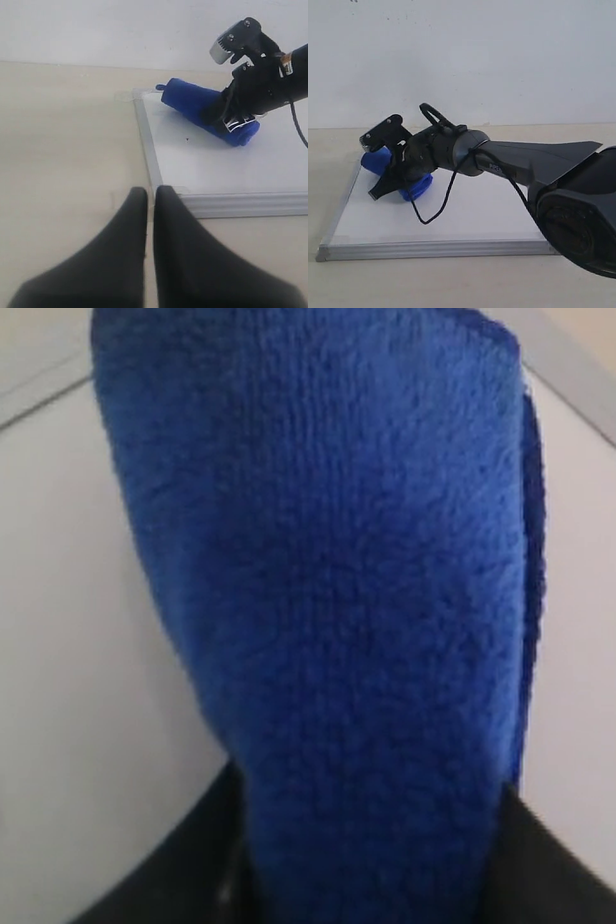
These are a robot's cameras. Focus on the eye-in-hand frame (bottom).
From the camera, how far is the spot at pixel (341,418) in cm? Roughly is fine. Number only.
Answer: 10
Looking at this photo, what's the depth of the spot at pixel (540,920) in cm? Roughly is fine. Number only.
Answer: 7
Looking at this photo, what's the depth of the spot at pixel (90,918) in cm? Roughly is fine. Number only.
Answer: 8
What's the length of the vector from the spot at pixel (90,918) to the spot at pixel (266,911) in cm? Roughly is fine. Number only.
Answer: 2
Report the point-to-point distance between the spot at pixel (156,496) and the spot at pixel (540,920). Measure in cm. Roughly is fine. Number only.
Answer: 6
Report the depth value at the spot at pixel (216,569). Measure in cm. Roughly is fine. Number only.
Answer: 10
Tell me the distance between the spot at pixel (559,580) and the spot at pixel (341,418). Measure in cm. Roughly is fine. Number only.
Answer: 8
